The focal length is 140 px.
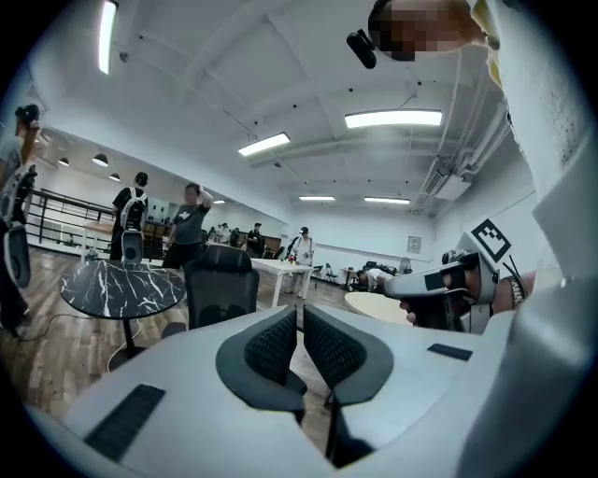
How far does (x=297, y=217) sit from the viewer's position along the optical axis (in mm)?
7124

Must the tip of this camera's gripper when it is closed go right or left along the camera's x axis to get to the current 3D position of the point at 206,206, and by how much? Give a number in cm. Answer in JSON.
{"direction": "left", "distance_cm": 124.4}

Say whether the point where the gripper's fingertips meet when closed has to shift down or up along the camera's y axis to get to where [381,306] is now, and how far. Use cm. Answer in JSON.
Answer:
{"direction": "down", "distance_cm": 67.5}

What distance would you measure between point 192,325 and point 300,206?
6835 millimetres

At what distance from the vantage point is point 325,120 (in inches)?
103.73

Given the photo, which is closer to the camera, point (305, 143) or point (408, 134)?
point (408, 134)

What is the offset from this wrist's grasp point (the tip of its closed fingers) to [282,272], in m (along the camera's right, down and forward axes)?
(-0.271, 0.597, 2.276)

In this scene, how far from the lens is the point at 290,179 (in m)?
5.32

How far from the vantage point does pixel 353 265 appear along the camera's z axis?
18.185ft

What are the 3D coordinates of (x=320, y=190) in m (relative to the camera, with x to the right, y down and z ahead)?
(0.919, -1.824, 5.618)

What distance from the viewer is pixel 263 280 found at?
4.29 m

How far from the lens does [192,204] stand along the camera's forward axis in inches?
66.61

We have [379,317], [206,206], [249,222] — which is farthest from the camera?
[249,222]

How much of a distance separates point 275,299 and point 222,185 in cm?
358.1

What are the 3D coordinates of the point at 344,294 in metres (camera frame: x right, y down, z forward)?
(1.590, 2.047, 4.455)

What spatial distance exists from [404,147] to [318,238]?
15.661ft

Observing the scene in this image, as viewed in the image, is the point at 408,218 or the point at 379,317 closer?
the point at 379,317

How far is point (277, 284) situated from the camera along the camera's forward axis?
2403 mm

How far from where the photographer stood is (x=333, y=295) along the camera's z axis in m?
4.18

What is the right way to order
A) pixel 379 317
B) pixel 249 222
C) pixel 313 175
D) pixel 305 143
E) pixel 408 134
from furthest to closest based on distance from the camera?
pixel 249 222, pixel 313 175, pixel 305 143, pixel 408 134, pixel 379 317

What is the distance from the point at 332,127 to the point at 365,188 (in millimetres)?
2629

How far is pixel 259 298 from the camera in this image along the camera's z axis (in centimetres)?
286.4

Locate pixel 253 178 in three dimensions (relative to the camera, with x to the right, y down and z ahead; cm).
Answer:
(-159.6, -203.9, 476.7)

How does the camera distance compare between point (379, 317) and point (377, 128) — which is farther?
point (377, 128)

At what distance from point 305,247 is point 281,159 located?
2.83 m

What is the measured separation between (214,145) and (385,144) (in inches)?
177.26

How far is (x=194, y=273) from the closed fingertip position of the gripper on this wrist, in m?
1.00
